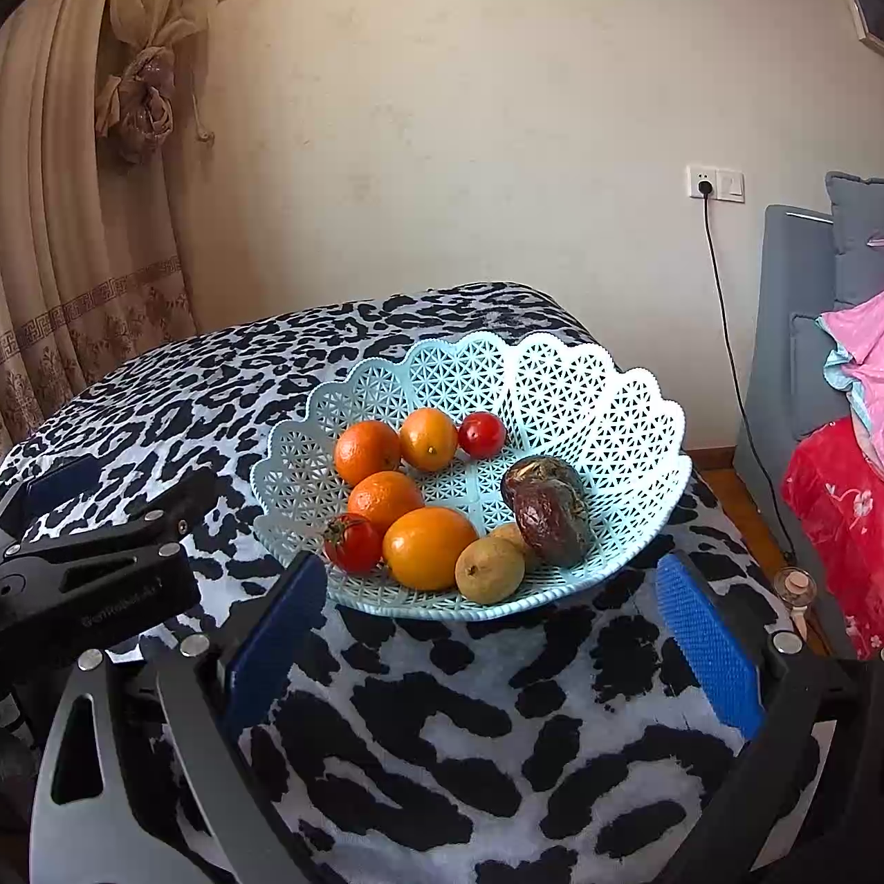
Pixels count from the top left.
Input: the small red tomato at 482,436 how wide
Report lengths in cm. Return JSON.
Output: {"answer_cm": 2.8}
